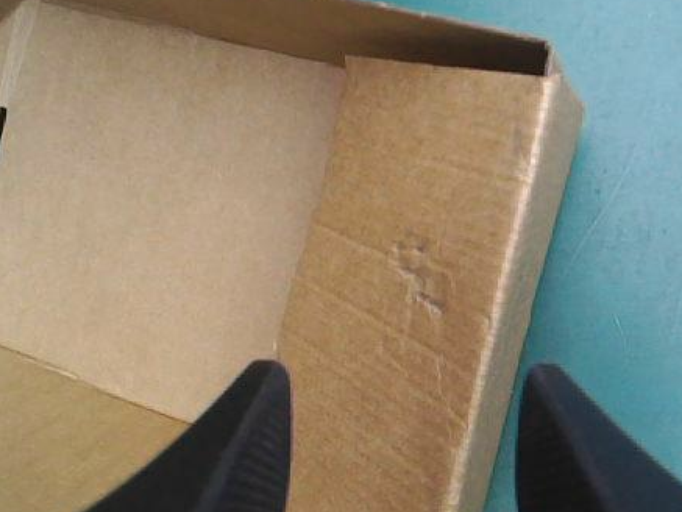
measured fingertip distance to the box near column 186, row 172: 0.28 m
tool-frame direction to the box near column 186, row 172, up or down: down
